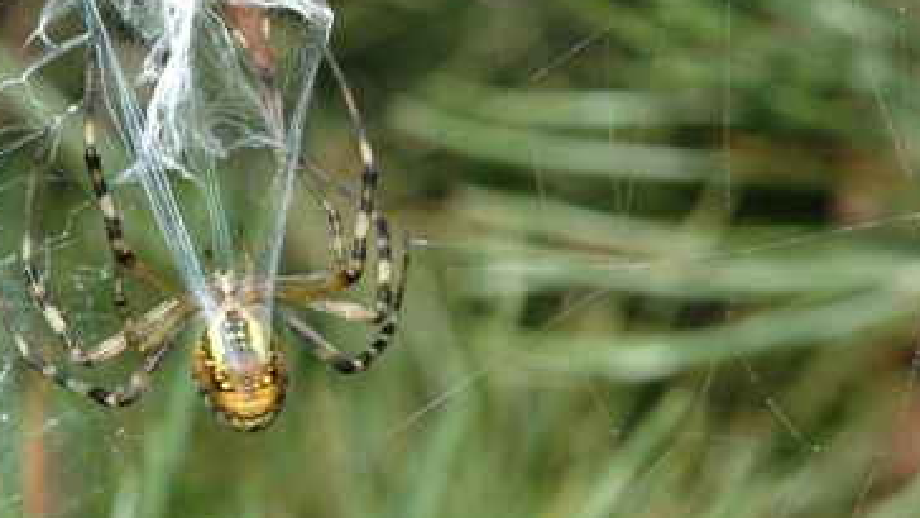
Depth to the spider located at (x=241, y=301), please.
~0.273 meters
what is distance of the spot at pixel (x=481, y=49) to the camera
~0.318 meters
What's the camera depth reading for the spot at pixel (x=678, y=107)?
~0.284 meters
